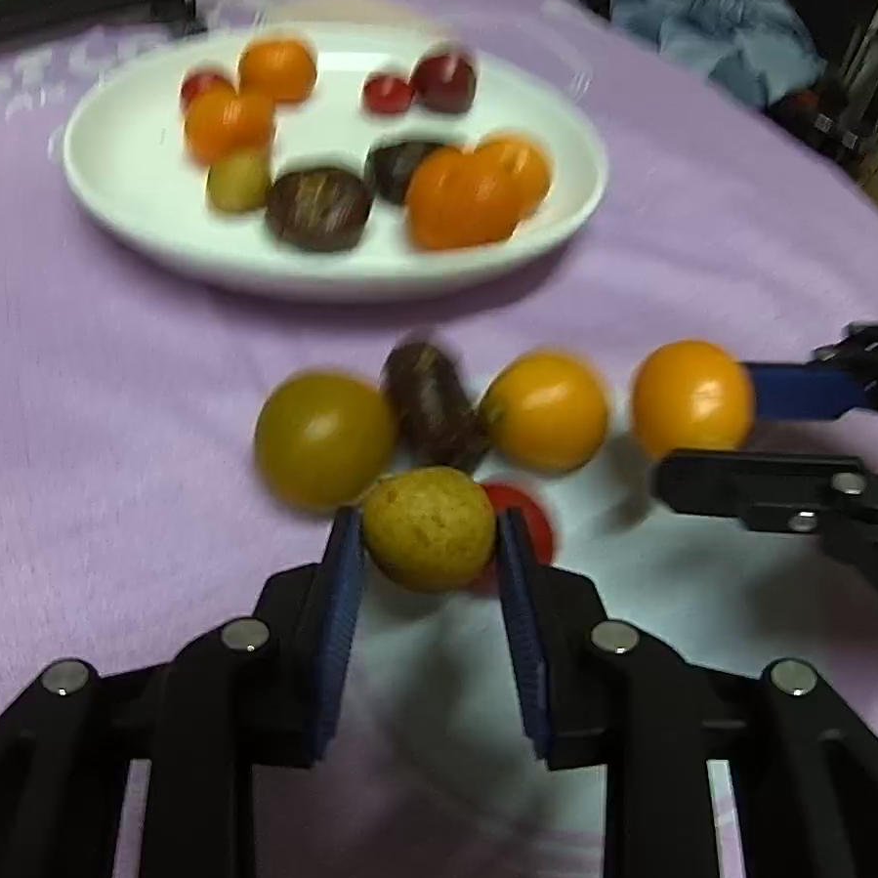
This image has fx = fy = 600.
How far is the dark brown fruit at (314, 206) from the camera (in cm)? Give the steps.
Actual span ~ 3.9 cm
Opposite edges: (267, 197), (368, 217)
Span in the image = sqrt((368 - 267)**2 + (217 - 197)**2) = 103 px
Depth = focal length * actual span / span in the image = 600 * 3.9 / 103 = 22.7 cm
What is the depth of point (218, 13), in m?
0.416
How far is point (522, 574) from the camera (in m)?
0.093
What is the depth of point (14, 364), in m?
0.173
